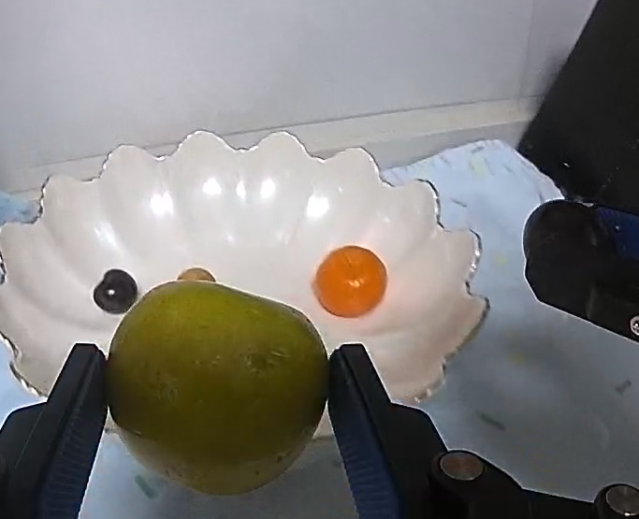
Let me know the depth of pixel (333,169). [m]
approx. 0.419 meters
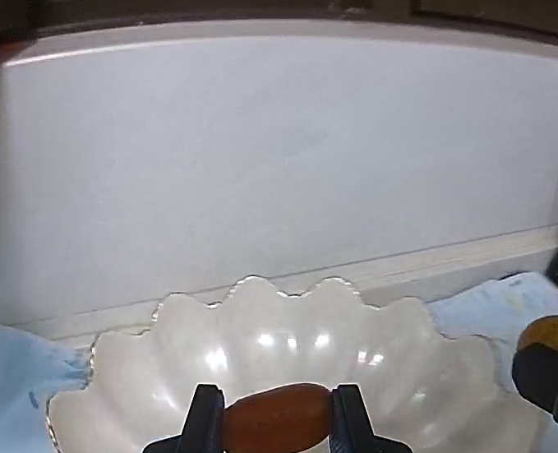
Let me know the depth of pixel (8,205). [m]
approx. 0.295 meters
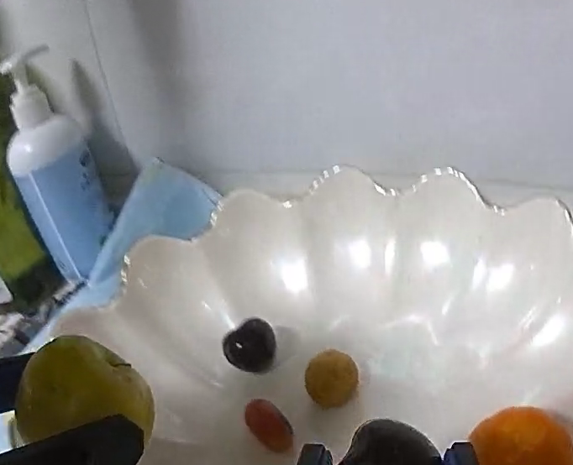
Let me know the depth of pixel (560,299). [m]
approx. 0.222 meters
